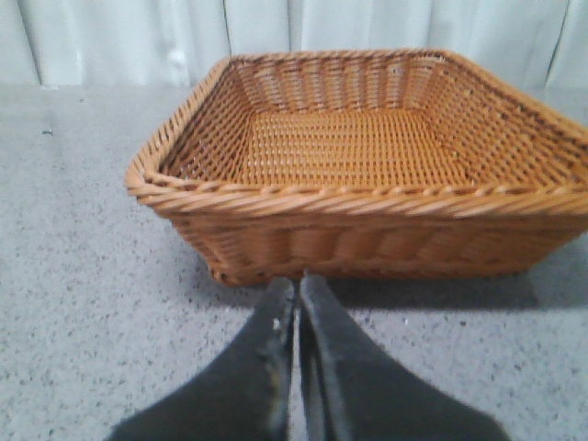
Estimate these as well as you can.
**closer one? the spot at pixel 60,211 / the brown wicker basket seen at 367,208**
brown wicker basket seen at 367,208

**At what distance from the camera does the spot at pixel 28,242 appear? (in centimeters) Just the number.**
28.2

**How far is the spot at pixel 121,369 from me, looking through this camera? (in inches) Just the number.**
7.6

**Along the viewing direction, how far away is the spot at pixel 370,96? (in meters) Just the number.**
0.478

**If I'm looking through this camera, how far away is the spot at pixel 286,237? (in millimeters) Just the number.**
207

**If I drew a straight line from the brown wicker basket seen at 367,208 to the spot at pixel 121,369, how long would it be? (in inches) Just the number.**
4.9

